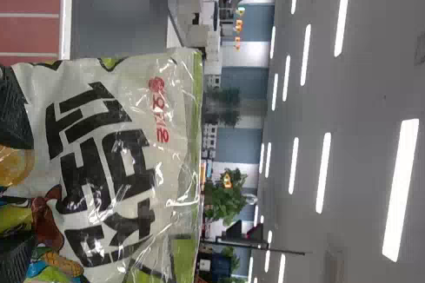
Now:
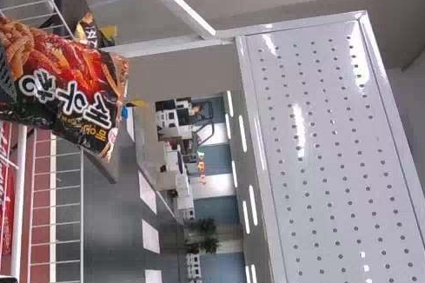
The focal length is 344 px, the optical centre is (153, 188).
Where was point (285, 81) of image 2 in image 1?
out of view
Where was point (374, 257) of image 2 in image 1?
out of view
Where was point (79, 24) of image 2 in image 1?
out of view
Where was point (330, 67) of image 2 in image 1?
out of view
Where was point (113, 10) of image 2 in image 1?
out of view
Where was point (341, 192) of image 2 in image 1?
out of view
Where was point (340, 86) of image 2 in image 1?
out of view
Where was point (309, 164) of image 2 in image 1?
out of view
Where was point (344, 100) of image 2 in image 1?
out of view
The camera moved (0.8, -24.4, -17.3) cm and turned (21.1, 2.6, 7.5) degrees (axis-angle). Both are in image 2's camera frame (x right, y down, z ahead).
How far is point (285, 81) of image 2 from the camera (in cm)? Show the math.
In image 1: out of view, so can't triangulate
Depth by eye: about 48.7 cm
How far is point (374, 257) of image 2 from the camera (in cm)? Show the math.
In image 1: out of view, so can't triangulate
Depth by eye: about 40.7 cm
